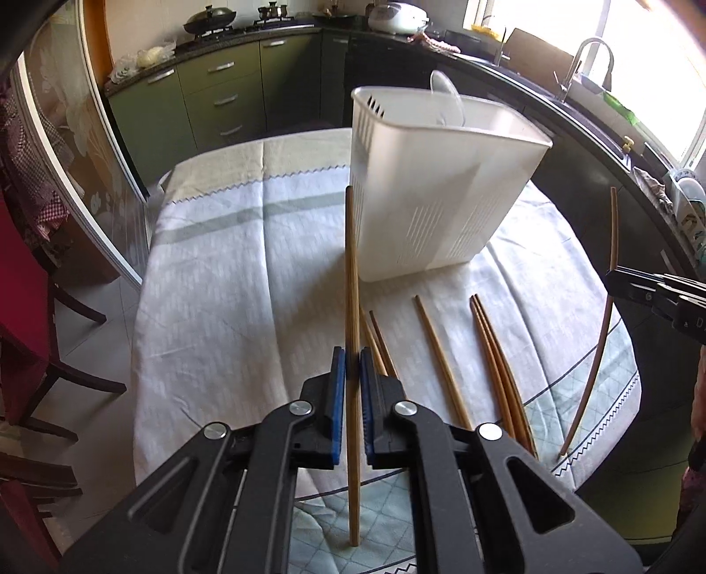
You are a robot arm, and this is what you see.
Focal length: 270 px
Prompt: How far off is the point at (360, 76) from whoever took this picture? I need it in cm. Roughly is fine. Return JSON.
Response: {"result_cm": 111}

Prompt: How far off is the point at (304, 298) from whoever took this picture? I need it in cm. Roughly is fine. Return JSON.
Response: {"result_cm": 24}

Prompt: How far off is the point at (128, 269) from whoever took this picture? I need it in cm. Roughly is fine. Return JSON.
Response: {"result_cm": 68}

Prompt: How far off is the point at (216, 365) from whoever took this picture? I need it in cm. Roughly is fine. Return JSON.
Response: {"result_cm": 20}

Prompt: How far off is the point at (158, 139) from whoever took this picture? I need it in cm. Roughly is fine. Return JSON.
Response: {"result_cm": 107}

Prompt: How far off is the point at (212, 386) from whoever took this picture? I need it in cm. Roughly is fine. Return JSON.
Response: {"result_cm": 19}

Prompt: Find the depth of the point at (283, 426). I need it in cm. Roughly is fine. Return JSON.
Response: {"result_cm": 7}

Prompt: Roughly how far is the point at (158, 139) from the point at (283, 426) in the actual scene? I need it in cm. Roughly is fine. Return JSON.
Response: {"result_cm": 170}

